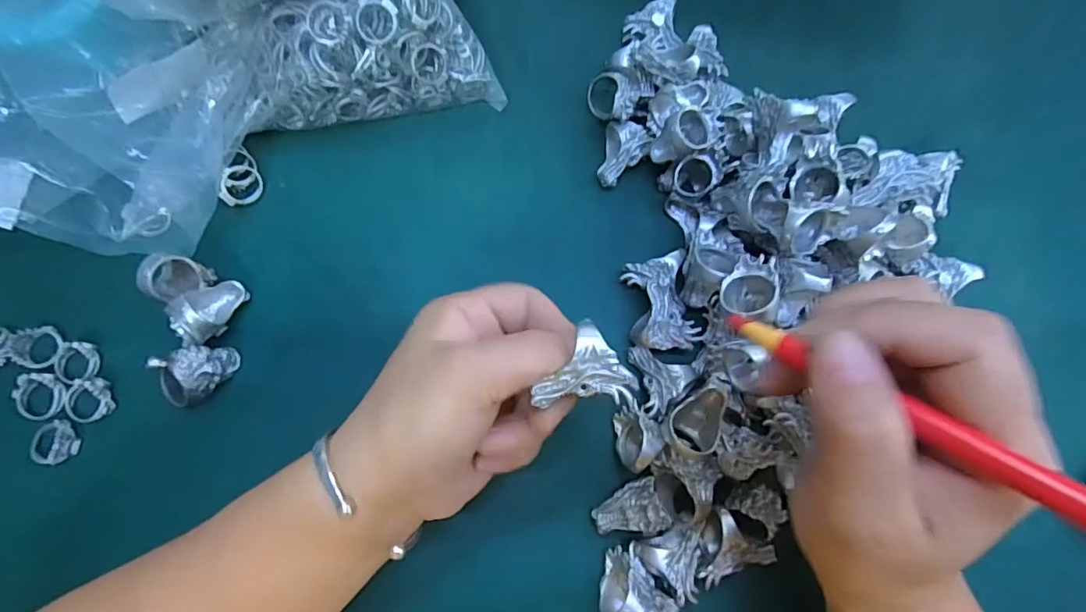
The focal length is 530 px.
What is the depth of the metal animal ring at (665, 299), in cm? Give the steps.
Edges: (651, 258), (670, 349)
True span: about 4.9 cm
Span in the image = sqrt((670 - 651)^2 + (349 - 258)^2) = 93 px
Distance from the camera = focal length * true span / span in the image = 530 * 4.9 / 93 = 27.9 cm
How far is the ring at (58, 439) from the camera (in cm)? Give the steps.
Edges: (31, 441), (81, 441)
True span: about 2.6 cm
Span in the image = 81 - 31 = 50 px
Distance from the camera = focal length * true span / span in the image = 530 * 2.6 / 50 = 27.6 cm
